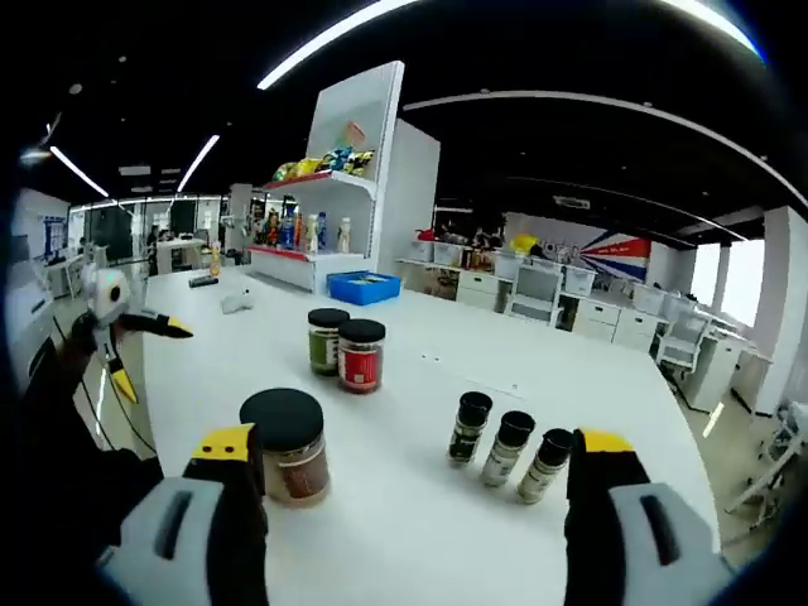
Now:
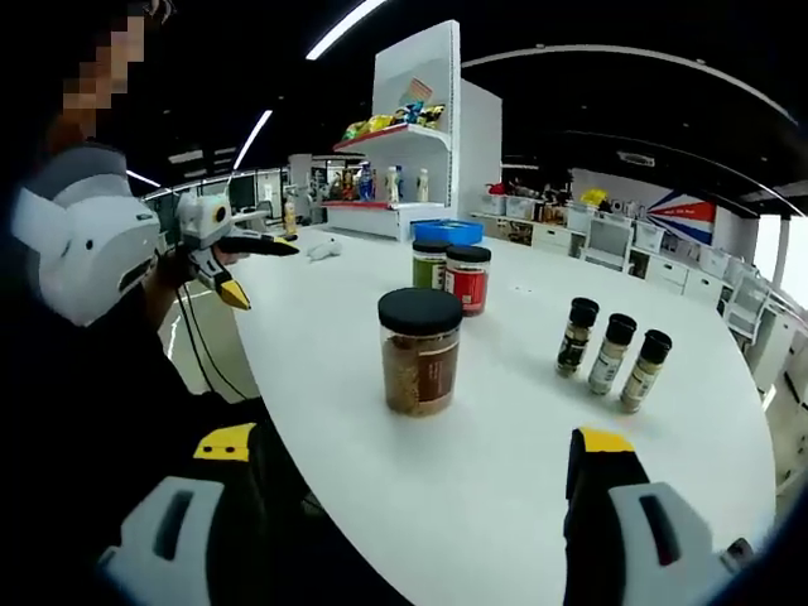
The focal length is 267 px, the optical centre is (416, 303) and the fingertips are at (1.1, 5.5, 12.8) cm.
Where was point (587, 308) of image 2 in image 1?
[477, 407]
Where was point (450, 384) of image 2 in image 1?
[322, 484]
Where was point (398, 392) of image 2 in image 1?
[273, 488]
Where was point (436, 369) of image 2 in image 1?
[300, 476]
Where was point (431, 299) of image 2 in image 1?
[289, 410]
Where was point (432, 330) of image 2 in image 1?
[289, 445]
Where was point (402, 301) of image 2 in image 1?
[263, 408]
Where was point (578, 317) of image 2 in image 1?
[467, 416]
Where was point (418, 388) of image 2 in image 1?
[288, 489]
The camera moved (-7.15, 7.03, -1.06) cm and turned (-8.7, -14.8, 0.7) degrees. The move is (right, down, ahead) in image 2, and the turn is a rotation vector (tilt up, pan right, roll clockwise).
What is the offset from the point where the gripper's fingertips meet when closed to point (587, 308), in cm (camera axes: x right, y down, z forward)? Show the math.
Match in image 1: (477, 407)
Lens distortion: too large to triangulate
Depth by eye ≈ 29.2 cm
Right of the camera ≈ 21.9 cm
Down from the camera ≈ 0.7 cm
Offset = (right, down, depth) - fingertips = (21.9, 0.7, 29.2) - (1.1, 5.5, 12.8) = (20.8, -4.8, 16.4) cm
Would the fingertips close on that exact spot? no
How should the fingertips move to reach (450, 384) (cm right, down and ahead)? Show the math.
Match in image 1: (322, 484)
Lens distortion: too large to triangulate
Depth by eye ≈ 27.9 cm
Right of the camera ≈ 3.6 cm
Down from the camera ≈ 8.8 cm
Offset = (right, down, depth) - fingertips = (3.6, 8.8, 27.9) - (1.1, 5.5, 12.8) = (2.5, 3.3, 15.1) cm
Would the fingertips close on that exact spot? no
